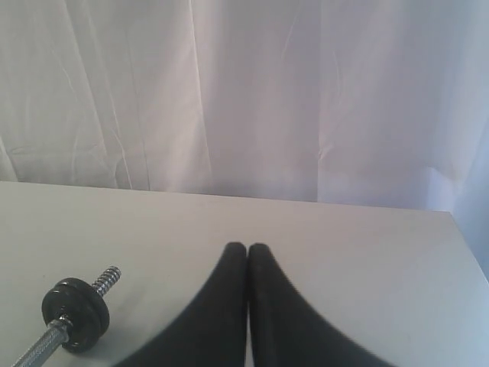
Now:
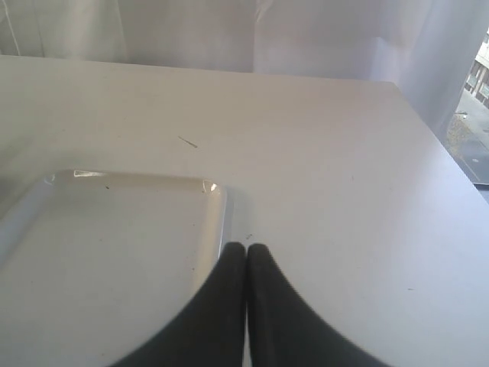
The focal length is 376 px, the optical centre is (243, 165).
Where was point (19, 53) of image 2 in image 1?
[130, 183]
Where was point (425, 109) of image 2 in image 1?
[484, 231]
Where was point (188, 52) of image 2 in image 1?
[262, 182]
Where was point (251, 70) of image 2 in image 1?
[316, 196]
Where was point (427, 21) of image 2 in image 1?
[478, 160]
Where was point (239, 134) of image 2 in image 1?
[307, 275]
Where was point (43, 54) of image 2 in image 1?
[148, 184]
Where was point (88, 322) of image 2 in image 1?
out of view
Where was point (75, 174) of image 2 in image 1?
hidden
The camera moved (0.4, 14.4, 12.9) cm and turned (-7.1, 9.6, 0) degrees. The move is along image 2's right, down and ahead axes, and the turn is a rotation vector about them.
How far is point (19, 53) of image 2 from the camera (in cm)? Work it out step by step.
Same point in image 1: (130, 183)
Lens distortion: small
With the camera's turn undone = (130, 183) rotated by (7.1, -9.6, 0) degrees = (57, 136)
Shift in y = 136 - 53 = 83 px
Pixels from centre = 136 - 165 = -29 px
Depth = (focal length × move down - pixels from centre × move ahead) / shift = (376 × 14.4 - (-29) × 12.9) / 83 = (5414.4 - (-374.1)) / 83 = 5788.5 / 83 = 69.7 cm
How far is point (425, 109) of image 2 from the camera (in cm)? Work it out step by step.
Same point in image 1: (484, 231)
Lens distortion: small
With the camera's turn undone = (484, 231) rotated by (7.1, -9.6, 0) degrees = (401, 180)
Shift in y = 180 - 109 = 71 px
Pixels from centre = 180 - 165 = 15 px
Depth = (focal length × move down - pixels from centre × move ahead) / shift = (376 × 14.4 - 15 × 12.9) / 71 = (5414.4 - 193.5) / 71 = 5220.9 / 71 = 73.5 cm
